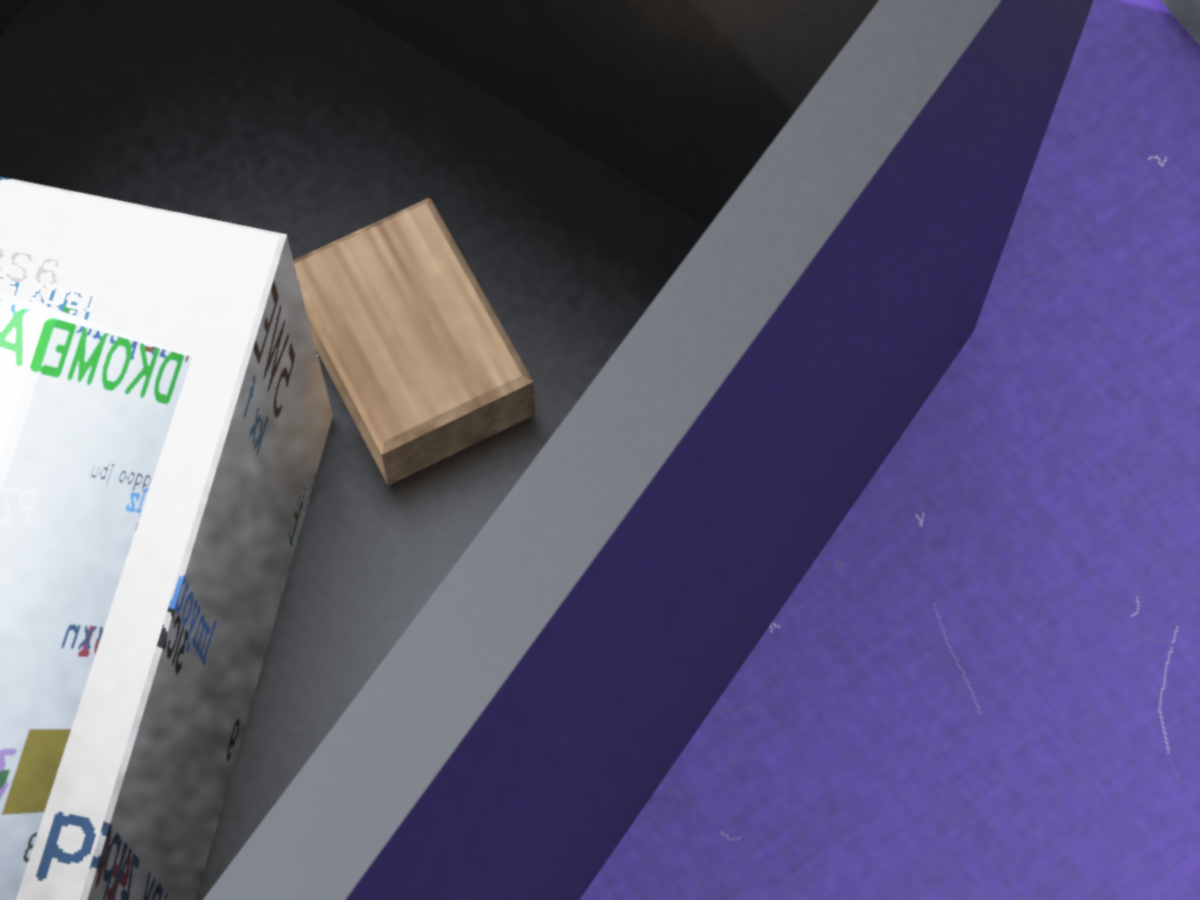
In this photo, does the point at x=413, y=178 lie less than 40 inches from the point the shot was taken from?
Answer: yes
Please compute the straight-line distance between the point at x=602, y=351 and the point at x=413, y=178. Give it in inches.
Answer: about 2.0 inches
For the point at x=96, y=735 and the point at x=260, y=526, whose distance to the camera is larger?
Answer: the point at x=260, y=526
